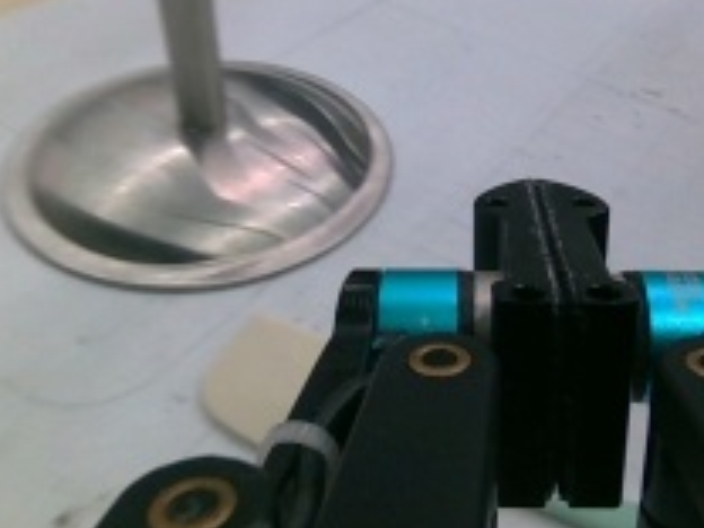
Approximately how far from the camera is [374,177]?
11.72 inches

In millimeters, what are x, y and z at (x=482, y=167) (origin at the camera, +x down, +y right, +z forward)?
(-41, 56, 308)

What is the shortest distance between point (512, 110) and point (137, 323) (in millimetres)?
193

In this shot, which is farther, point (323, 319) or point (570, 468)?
point (323, 319)

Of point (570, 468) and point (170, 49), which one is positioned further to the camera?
point (170, 49)

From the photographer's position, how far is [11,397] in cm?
22.9

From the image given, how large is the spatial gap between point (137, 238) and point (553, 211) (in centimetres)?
20.9

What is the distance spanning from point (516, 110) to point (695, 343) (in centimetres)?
29.1

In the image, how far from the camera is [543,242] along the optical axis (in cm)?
7.9

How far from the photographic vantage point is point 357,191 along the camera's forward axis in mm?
291

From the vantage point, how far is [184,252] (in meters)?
0.266

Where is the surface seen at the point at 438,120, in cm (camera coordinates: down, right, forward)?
(-6.6, 4.0, 33.2)

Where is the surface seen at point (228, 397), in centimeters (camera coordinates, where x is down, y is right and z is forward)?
(3.9, -3.5, 22.9)

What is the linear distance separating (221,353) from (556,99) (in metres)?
0.207

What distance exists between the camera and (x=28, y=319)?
25.0 cm

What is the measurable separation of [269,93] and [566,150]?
0.136 metres

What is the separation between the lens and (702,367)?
6.2 cm

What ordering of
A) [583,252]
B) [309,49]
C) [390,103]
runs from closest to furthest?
[583,252], [390,103], [309,49]

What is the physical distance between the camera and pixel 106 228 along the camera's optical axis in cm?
27.3

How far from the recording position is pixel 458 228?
280 mm

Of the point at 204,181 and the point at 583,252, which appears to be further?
the point at 204,181

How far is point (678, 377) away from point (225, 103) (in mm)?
257

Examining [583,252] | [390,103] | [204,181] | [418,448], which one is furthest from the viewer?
[390,103]
